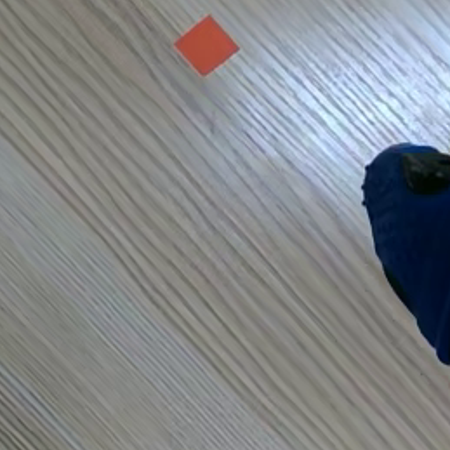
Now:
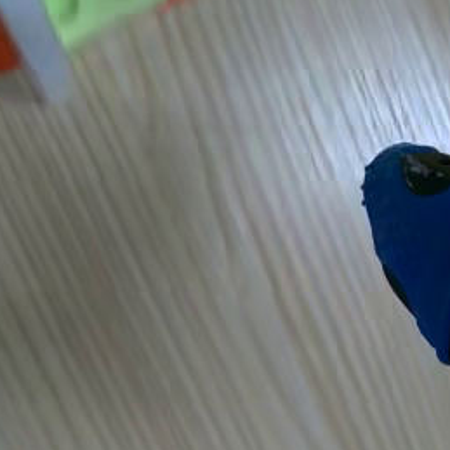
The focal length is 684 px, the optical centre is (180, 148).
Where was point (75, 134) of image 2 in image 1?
out of view
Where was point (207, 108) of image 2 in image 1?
out of view
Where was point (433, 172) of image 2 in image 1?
on the gripper
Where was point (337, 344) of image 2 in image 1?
out of view
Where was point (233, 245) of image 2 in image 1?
out of view
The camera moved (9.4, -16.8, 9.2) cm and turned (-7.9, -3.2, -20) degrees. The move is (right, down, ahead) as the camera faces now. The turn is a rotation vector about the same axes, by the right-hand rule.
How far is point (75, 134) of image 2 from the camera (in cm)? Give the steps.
In image 1: out of view, so can't triangulate
Estimated depth ≈ 17.7 cm
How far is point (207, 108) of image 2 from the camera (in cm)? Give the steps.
In image 1: out of view, so can't triangulate
Estimated depth ≈ 18.0 cm
